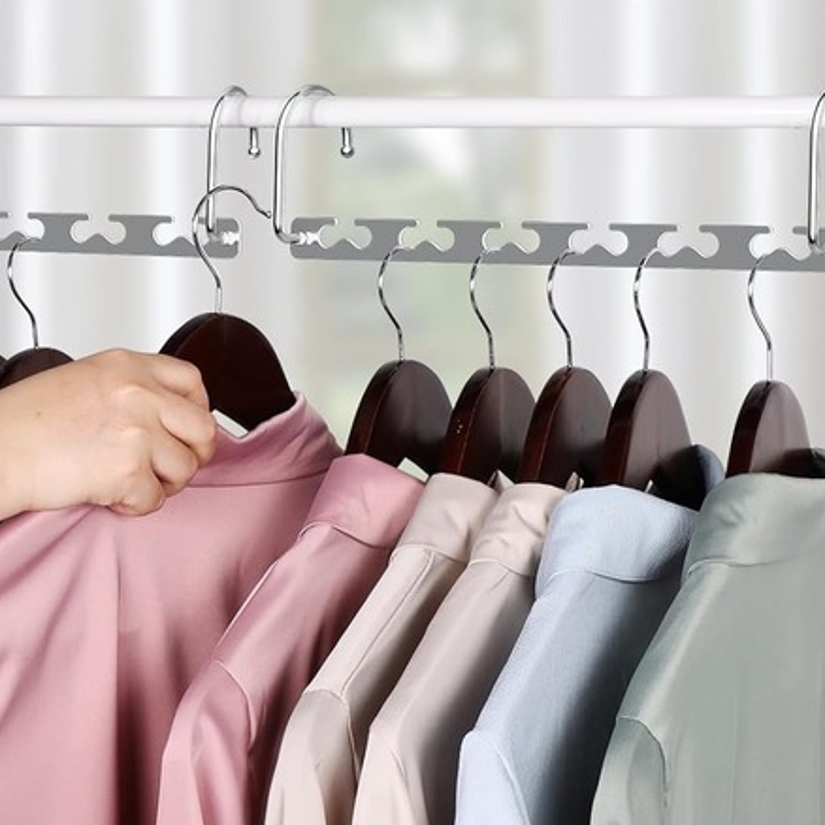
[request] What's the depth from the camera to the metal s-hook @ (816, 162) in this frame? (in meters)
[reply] 1.38
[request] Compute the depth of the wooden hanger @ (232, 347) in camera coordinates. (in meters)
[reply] 1.46
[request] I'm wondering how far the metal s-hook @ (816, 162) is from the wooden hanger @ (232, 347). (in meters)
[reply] 0.31
